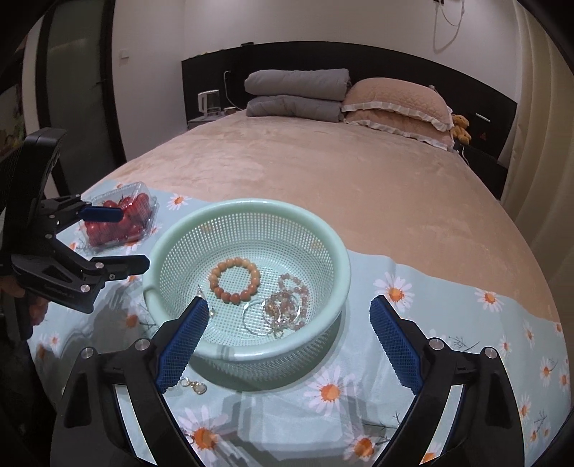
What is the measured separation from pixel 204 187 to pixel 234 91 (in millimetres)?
1669

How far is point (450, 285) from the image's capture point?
26.1 centimetres

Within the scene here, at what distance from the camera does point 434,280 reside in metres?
0.271

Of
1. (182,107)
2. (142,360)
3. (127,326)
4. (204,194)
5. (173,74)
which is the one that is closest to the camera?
(142,360)

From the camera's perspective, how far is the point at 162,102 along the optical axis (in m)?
1.596

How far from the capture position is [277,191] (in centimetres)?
45.0

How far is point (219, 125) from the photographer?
102.5cm

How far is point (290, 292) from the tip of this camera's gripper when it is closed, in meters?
0.141

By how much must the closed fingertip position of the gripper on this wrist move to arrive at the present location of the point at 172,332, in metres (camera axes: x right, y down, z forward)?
(-0.048, 0.002, -0.052)

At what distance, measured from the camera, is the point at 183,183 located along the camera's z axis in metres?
0.491

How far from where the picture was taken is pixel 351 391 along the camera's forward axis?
0.177 metres

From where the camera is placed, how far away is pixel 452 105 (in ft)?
3.328

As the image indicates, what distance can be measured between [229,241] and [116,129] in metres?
1.875

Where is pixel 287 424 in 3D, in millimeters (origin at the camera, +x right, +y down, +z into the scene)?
(1, 174, 153)

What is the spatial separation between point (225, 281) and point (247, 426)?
183 millimetres

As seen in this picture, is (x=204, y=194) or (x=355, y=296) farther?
(x=204, y=194)

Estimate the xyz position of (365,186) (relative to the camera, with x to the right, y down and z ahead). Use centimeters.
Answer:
(18.5, -12.2, 48.3)

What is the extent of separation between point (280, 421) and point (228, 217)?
0.826ft

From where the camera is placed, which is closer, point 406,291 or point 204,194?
point 406,291

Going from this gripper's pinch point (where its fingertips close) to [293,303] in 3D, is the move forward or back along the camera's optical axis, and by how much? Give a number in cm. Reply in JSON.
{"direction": "forward", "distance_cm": 12.6}

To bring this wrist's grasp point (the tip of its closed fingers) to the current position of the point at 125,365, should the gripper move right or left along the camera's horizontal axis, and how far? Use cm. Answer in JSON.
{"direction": "left", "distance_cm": 5.9}

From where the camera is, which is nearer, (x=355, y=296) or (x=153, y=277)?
(x=153, y=277)

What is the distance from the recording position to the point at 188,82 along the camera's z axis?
1.672m

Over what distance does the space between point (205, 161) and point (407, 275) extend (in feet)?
1.957

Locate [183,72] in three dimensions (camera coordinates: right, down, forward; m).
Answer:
(-1.068, -1.728, 1.612)

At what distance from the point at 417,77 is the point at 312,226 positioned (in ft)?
5.280

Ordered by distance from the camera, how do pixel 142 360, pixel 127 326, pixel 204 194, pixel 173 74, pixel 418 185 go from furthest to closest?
1. pixel 173 74
2. pixel 418 185
3. pixel 204 194
4. pixel 127 326
5. pixel 142 360
